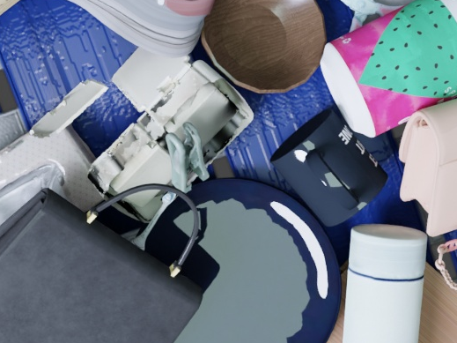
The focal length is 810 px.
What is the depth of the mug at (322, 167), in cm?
69.8
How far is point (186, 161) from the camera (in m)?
0.664
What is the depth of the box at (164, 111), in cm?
67.8
